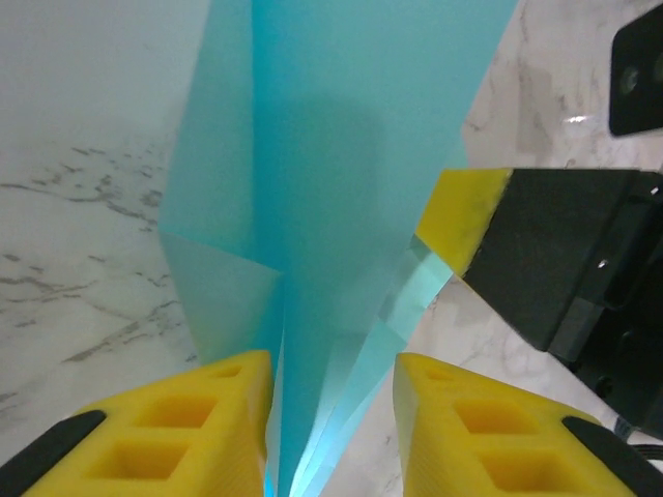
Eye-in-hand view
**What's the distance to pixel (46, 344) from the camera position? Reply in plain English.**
Estimated at 8.7 centimetres.

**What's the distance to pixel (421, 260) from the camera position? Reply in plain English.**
Estimated at 14.9 centimetres.

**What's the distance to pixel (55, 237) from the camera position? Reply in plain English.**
Estimated at 8.5 centimetres.

